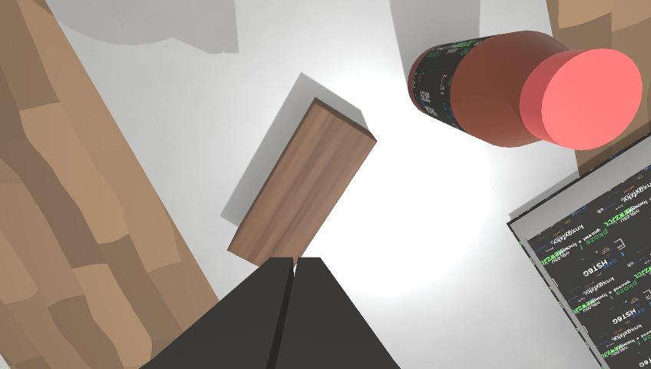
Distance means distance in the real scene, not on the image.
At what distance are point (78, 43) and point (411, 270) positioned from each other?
0.282 meters

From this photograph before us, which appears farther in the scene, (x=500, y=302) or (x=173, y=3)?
(x=500, y=302)

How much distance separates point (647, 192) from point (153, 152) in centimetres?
33.3

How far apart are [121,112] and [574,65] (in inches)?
10.01

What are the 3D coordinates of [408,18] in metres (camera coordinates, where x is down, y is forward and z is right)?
(-0.106, 0.232, 0.053)

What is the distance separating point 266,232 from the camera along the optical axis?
0.236m

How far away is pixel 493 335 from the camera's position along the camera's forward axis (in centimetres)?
30.9

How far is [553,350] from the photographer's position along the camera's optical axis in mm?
315

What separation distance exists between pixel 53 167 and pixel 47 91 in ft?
0.177

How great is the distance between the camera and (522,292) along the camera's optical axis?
0.296 meters

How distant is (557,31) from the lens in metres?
0.238

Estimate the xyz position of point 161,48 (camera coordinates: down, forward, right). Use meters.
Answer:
(-0.088, 0.235, -0.106)

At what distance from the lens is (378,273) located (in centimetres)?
28.9

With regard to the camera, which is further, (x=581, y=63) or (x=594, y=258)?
(x=594, y=258)

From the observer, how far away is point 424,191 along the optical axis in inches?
10.57

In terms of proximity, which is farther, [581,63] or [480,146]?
[480,146]

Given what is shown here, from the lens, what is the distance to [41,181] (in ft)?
0.865

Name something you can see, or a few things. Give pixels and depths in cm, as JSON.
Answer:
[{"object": "bottle", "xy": [527, 90], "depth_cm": 11.8}, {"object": "block", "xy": [303, 185], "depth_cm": 22.7}]
